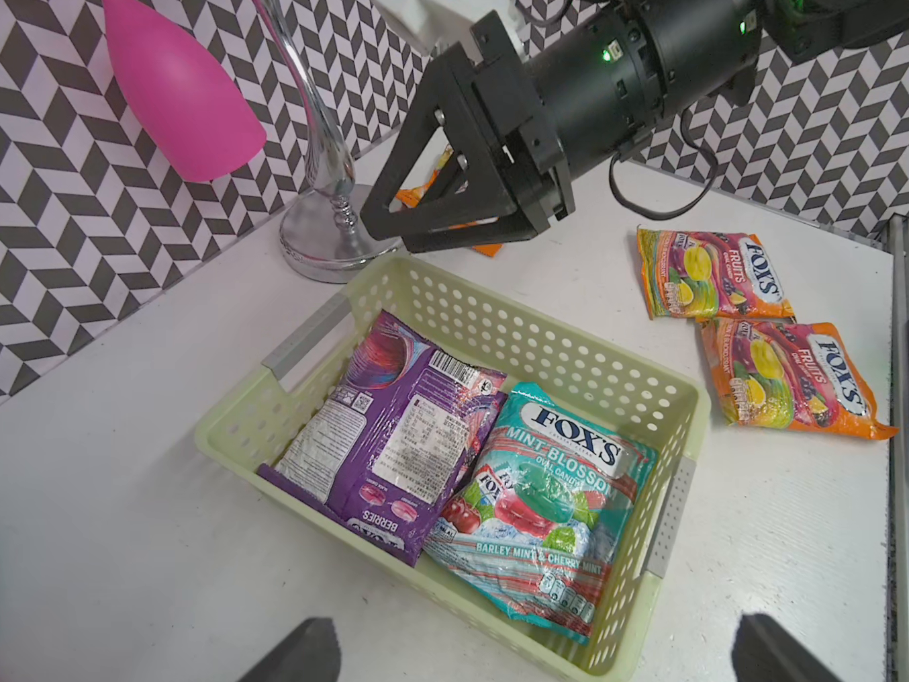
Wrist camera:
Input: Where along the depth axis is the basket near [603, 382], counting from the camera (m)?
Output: 0.375 m, roughly.
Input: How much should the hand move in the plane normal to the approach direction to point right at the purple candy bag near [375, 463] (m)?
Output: Move 0.096 m to the left and 0.121 m down.
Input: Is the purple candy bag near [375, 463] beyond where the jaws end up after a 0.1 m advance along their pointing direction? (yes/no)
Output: Yes
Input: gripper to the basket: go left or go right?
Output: Right, I think.
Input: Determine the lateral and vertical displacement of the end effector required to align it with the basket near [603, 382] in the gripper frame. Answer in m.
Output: In the tool frame, pointing the fingers straight at the basket near [603, 382] calls for a shift of 0.080 m to the right and 0.094 m down.
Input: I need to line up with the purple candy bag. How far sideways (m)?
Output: That's 0.096 m to the left.
